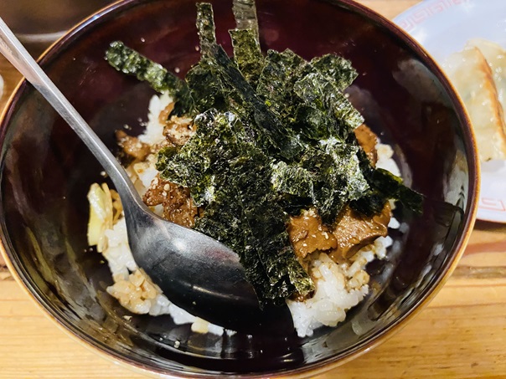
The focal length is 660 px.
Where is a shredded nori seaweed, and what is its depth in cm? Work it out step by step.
Pixel: (150, 74)
Opposite edges: (109, 46), (192, 104)
Span in pixels = √((192 - 109)² + (104 - 46)²) = 101 px
True span ≈ 3.6 cm
Distance = focal length × true span / span in pixels = 660 × 3.6 / 101 = 23.5 cm
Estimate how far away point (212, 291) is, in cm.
20.2
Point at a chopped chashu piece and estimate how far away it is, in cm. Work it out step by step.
Pixel: (309, 235)
Opposite edges: (298, 216), (320, 250)
Span in pixels = √((320 - 298)² + (250 - 216)²) = 40 px
True span ≈ 1.3 cm
Distance = focal length × true span / span in pixels = 660 × 1.3 / 40 = 21.4 cm
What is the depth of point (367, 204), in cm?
20.9
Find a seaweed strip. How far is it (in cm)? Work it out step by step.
Pixel: (258, 110)
Opposite edges: (212, 48), (293, 156)
Span in pixels = √((293 - 212)² + (156 - 48)²) = 135 px
True span ≈ 4.2 cm
Distance = focal length × true span / span in pixels = 660 × 4.2 / 135 = 20.5 cm
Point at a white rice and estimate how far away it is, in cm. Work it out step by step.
Pixel: (303, 313)
Opposite edges: (105, 235), (366, 283)
Span in pixels = √((366 - 105)² + (283 - 235)²) = 265 px
True span ≈ 8.8 cm
Distance = focal length × true span / span in pixels = 660 × 8.8 / 265 = 21.9 cm
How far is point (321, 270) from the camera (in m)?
0.22
